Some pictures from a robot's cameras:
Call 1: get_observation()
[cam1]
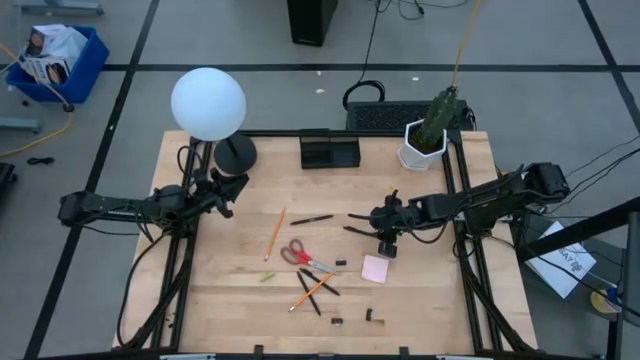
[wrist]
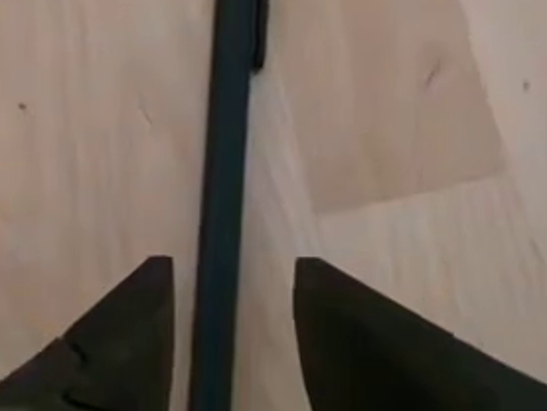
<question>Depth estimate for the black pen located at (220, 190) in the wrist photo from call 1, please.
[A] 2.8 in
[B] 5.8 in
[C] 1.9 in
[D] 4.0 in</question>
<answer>[B] 5.8 in</answer>
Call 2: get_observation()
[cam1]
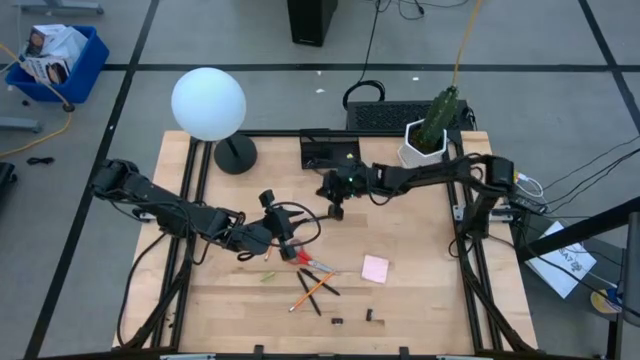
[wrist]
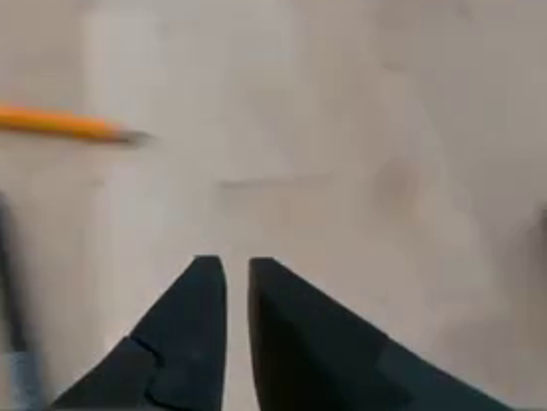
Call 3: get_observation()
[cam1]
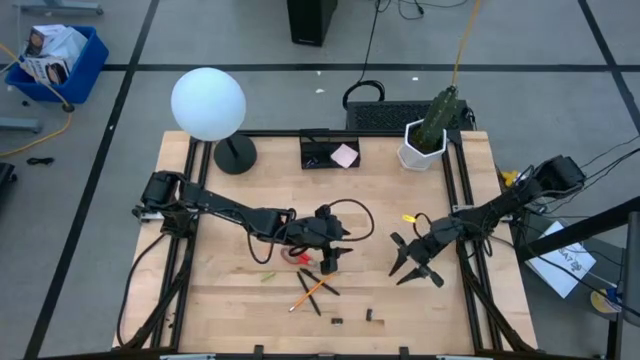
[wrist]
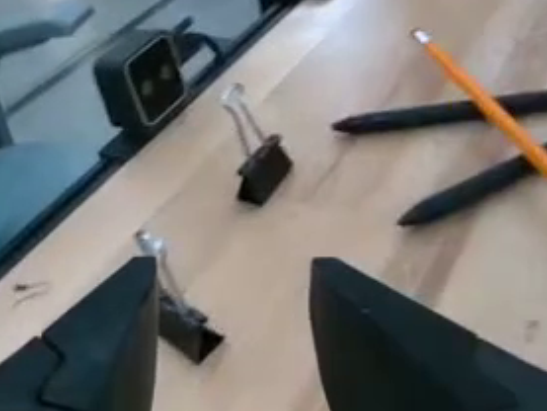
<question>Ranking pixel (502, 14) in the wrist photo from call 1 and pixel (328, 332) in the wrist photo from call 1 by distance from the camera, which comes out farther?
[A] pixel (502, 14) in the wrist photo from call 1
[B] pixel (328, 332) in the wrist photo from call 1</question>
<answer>[A] pixel (502, 14) in the wrist photo from call 1</answer>
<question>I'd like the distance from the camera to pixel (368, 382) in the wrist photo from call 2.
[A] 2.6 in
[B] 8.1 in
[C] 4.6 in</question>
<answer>[A] 2.6 in</answer>
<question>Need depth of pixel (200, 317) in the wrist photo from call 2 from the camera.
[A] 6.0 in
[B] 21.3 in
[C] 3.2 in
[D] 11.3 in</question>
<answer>[C] 3.2 in</answer>
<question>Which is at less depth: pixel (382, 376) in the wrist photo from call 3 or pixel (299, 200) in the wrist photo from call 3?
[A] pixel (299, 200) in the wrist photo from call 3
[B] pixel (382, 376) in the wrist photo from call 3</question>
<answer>[B] pixel (382, 376) in the wrist photo from call 3</answer>
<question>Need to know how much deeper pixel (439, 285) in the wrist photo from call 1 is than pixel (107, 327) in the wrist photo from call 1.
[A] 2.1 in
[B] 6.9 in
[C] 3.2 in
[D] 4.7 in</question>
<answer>[C] 3.2 in</answer>
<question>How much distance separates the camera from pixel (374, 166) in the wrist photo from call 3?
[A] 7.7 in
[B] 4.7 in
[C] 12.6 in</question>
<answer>[C] 12.6 in</answer>
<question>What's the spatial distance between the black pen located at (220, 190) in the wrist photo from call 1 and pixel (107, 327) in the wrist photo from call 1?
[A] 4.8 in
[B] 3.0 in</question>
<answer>[B] 3.0 in</answer>
